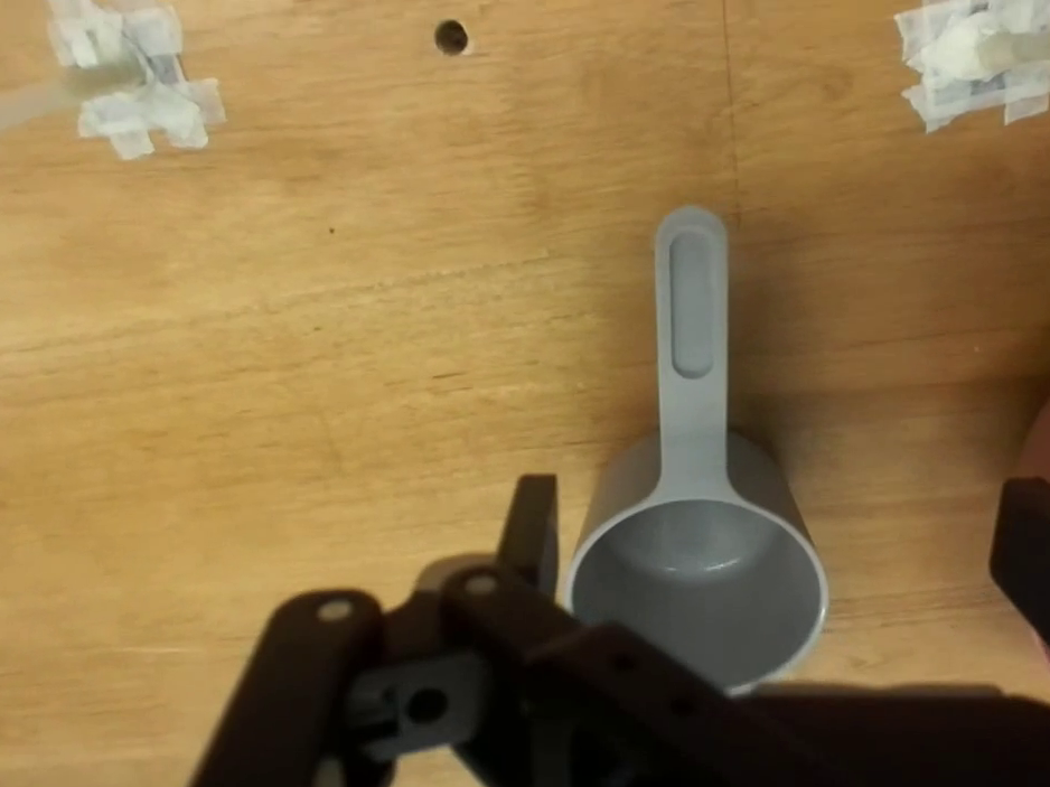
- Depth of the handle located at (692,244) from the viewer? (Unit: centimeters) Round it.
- Maybe 22 cm.
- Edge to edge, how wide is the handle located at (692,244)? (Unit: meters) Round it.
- That'd be about 0.02 m.
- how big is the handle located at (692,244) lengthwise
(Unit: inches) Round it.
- Best guess, 3 in.
